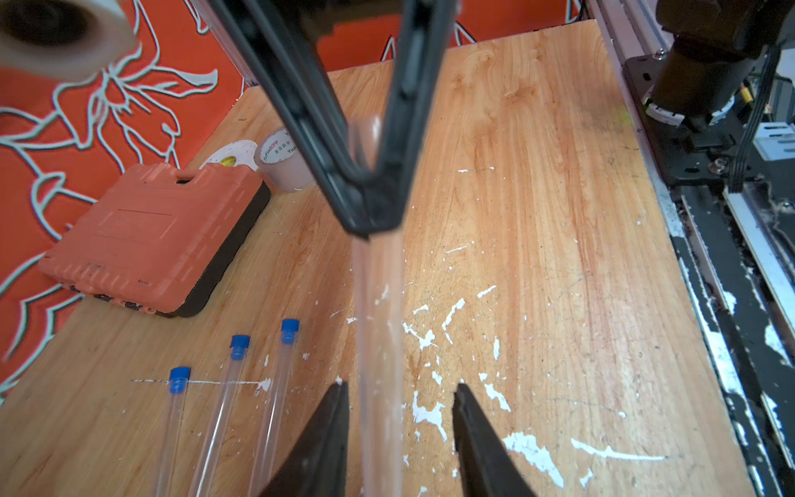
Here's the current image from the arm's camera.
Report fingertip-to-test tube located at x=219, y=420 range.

25.5 centimetres

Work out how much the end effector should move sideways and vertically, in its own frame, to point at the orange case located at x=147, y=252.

30.0 centimetres left, 7.2 centimetres down

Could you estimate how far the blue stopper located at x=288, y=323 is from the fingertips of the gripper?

21.9 centimetres

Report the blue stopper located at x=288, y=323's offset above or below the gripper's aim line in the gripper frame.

10.8 centimetres down

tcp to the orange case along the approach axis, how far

22.3 centimetres

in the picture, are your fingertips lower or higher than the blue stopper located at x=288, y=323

lower

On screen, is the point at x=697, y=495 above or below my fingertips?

below

